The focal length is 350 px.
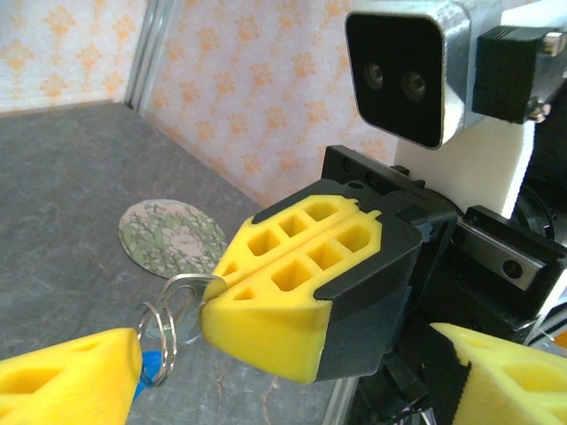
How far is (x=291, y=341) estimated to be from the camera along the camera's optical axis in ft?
0.332

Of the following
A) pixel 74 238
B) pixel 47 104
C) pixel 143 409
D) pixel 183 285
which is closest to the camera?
pixel 183 285

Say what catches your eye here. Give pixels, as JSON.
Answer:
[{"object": "tiny bright blue tag", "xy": [150, 371]}]

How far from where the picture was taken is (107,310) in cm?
43.3

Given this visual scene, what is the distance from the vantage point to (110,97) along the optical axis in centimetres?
81.2

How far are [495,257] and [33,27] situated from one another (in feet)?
2.427

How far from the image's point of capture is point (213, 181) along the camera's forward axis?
759 mm

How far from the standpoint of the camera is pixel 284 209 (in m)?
0.130

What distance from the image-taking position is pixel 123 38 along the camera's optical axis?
29.27 inches

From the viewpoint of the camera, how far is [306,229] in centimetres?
11.9

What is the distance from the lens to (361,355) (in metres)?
0.118

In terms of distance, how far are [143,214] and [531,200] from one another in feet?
1.782

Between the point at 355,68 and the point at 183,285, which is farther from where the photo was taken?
the point at 355,68

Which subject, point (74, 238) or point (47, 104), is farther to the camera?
point (47, 104)

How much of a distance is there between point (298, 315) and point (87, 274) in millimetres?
445

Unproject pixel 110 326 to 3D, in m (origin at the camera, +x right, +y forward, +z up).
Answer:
(-0.205, 0.420, -0.137)

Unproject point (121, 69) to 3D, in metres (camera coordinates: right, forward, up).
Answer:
(-0.361, 0.793, 0.330)

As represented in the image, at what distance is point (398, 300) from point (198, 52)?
79.2 centimetres
